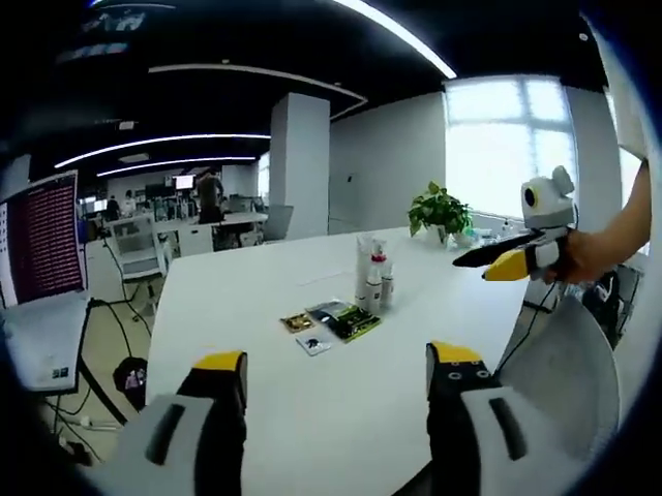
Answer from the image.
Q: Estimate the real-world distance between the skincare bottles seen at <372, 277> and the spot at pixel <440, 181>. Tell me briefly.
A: Around 2.53 m.
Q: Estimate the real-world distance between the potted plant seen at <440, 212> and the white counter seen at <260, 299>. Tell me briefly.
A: Around 0.99 m.
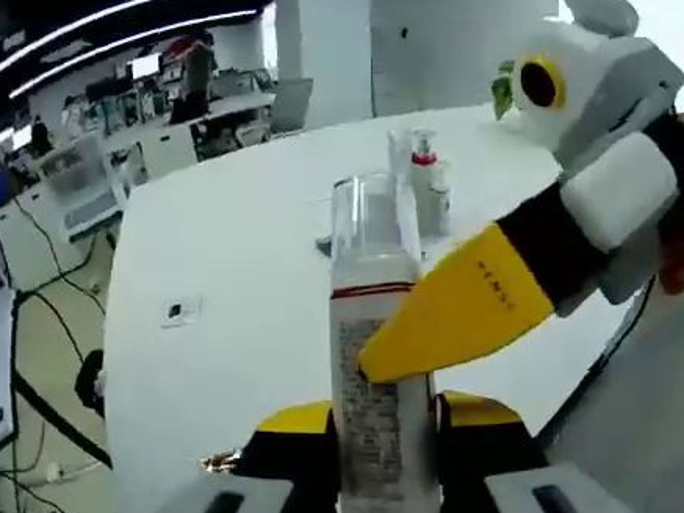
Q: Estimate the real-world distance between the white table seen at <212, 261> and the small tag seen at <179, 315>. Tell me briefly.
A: Around 0.13 m.
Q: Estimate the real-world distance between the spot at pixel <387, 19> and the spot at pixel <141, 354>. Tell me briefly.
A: Around 4.00 m.
